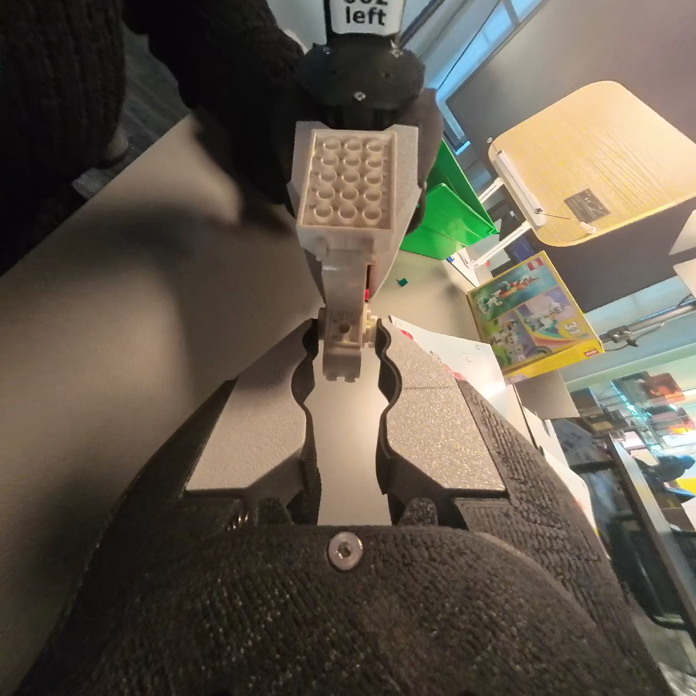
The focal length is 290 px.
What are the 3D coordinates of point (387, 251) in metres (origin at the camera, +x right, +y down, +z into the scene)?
(0.013, -0.032, 0.095)

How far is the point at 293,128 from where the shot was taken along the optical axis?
160 mm

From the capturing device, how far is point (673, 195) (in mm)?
449

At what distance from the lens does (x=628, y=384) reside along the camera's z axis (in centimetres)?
453.8

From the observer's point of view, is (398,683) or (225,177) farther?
(225,177)

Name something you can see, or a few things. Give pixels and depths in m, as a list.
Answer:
- yellow lego box (527, 320): 0.465 m
- white jointed limb (340, 339): 0.120 m

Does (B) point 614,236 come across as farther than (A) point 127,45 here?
Yes

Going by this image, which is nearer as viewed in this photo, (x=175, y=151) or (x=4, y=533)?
(x=4, y=533)

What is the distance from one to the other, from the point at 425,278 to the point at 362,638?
45.5cm

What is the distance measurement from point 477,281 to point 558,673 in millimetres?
744

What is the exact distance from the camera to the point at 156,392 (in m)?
0.13

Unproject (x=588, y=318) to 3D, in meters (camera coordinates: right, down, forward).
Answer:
(3.506, -0.426, 4.263)

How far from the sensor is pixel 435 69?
2.25 meters

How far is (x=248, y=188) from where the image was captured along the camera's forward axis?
0.24 metres

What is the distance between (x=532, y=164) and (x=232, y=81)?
0.61 m

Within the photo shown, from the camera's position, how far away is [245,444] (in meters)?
0.07

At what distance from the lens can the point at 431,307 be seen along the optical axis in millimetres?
413

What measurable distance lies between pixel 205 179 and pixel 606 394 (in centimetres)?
653.8
